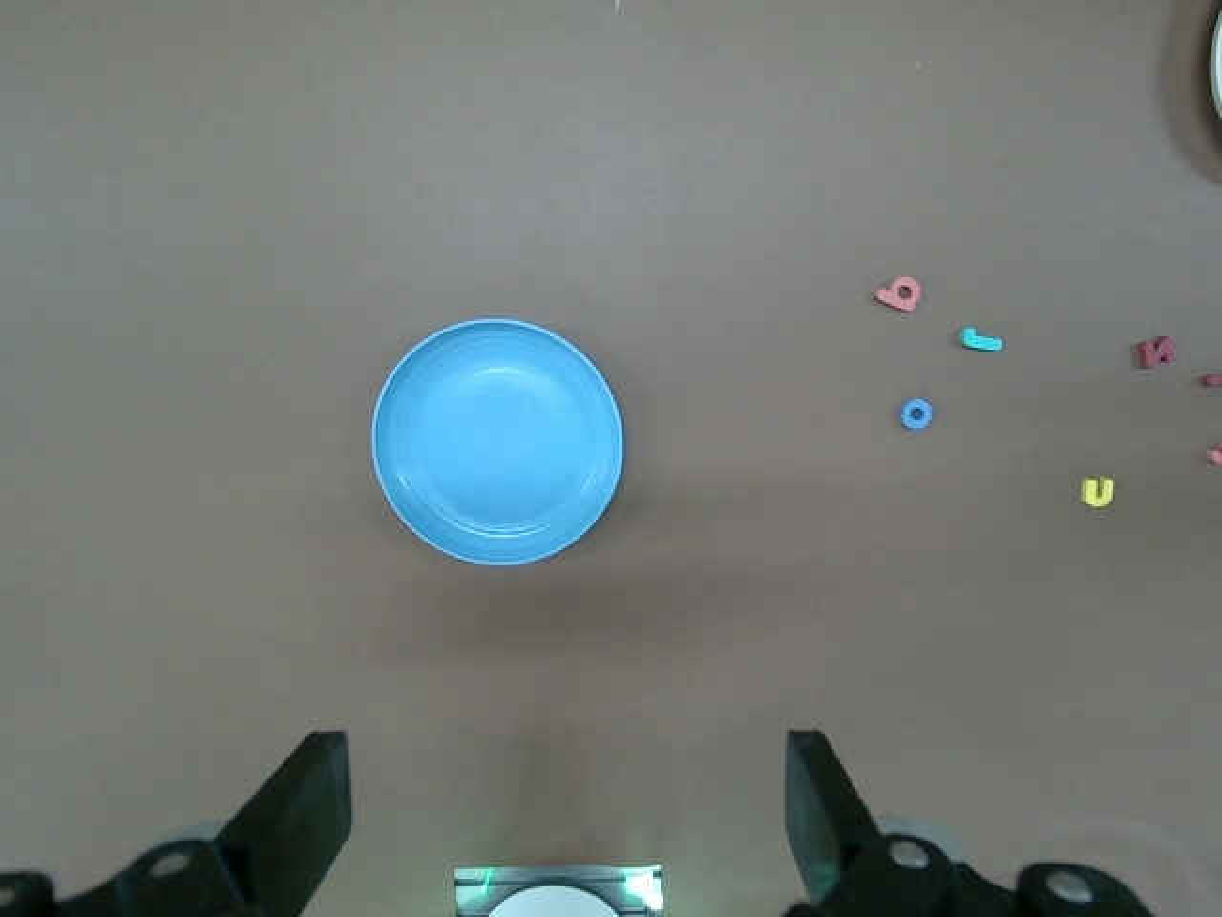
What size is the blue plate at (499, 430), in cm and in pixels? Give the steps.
Actual size ≈ 19.7 cm
Opposite edges: (373, 442), (621, 442)
Size in pixels = 621 − 373 = 248 px
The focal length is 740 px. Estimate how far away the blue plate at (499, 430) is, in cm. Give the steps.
Distance = focal length × actual size / size in pixels = 740 × 19.7 / 248 = 58.8 cm
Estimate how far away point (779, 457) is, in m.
0.617
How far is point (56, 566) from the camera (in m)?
0.621
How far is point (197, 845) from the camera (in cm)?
10.8
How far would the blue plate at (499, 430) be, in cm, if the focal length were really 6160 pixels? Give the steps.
Distance = focal length × actual size / size in pixels = 6160 × 19.7 / 248 = 489.3 cm
